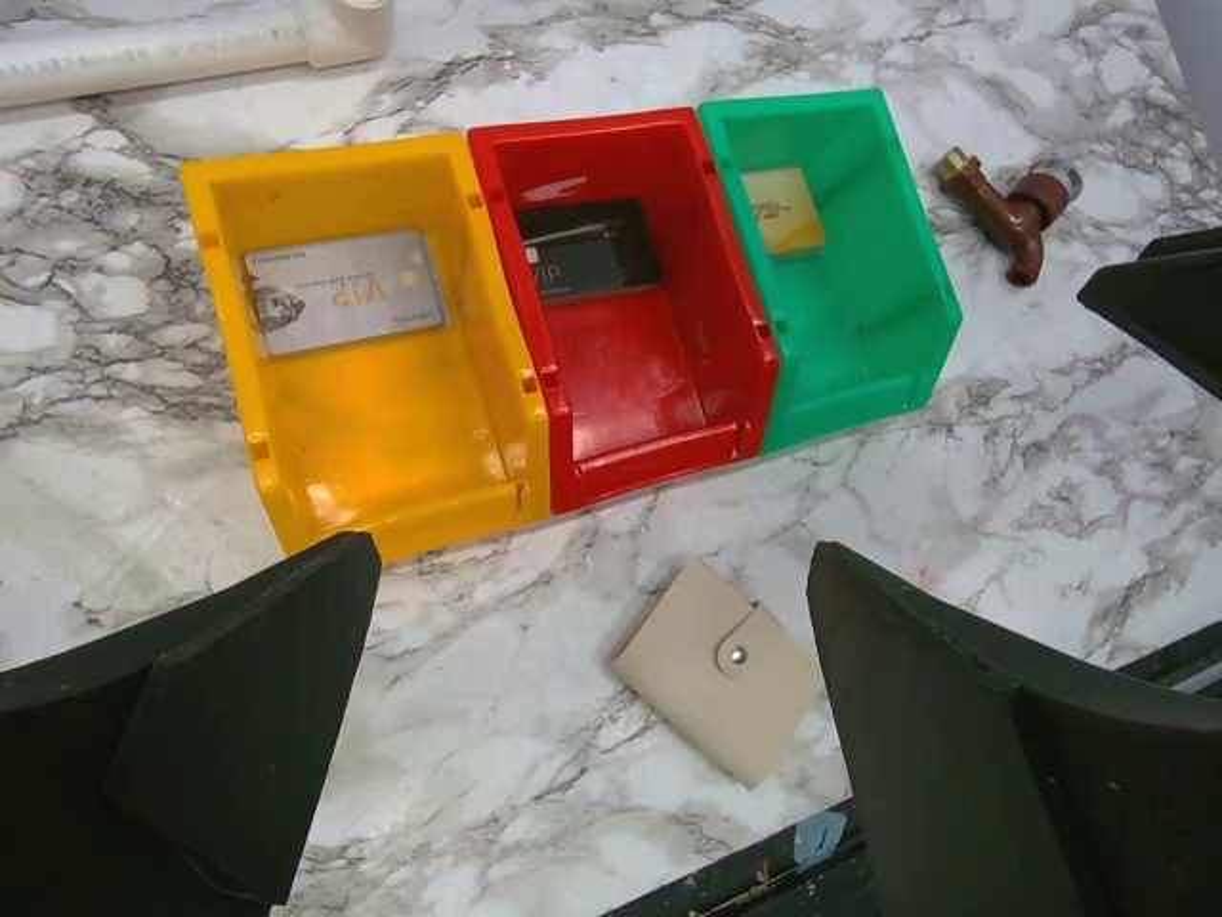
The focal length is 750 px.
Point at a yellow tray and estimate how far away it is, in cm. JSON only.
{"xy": [363, 478], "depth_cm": 37.3}
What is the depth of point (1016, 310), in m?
0.528
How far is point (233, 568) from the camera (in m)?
0.351
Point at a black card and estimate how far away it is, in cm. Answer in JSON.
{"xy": [589, 245], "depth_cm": 41.8}
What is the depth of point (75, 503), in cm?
33.6
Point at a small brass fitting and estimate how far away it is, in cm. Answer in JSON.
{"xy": [1007, 207], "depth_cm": 51.1}
